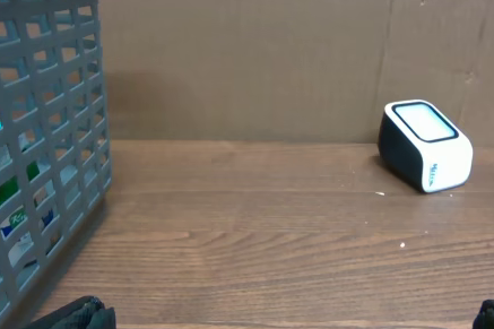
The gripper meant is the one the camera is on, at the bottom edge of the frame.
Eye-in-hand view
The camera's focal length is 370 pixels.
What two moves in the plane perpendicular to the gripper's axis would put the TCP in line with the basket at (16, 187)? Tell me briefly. Move 0.185 metres left and 0.038 metres down.
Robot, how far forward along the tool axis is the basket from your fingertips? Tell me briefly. I'd say 0.155 metres.
